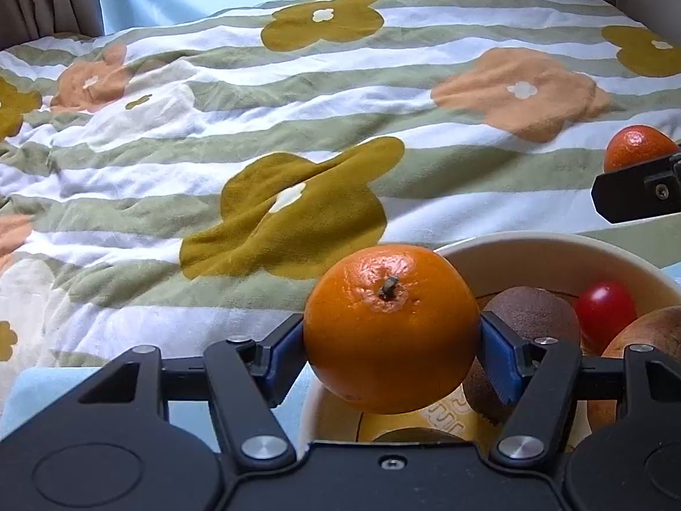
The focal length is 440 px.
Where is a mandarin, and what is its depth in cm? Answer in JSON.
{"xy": [391, 320], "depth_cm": 12.1}
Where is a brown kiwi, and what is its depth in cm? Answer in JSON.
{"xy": [534, 312], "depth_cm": 17.8}
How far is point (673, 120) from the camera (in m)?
0.587
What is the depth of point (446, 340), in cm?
12.3
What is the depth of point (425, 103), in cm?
66.7
